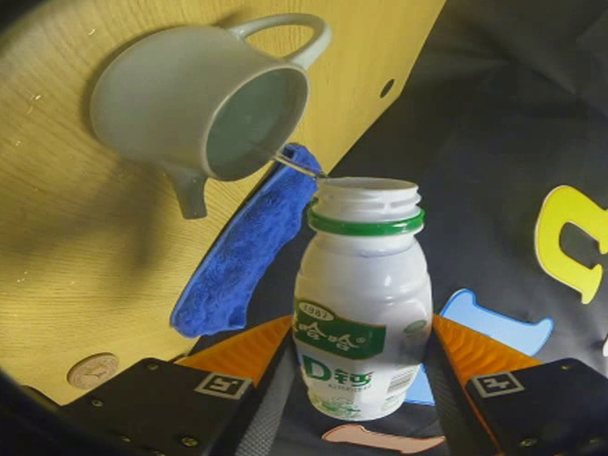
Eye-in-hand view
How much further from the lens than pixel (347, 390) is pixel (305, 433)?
30.8cm
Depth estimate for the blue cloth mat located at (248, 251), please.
34.5cm
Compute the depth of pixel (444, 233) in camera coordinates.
53.9cm
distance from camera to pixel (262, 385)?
8.7cm
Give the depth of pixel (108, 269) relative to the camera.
18.5cm
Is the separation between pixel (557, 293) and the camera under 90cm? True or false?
true
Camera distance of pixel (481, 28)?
65.3cm
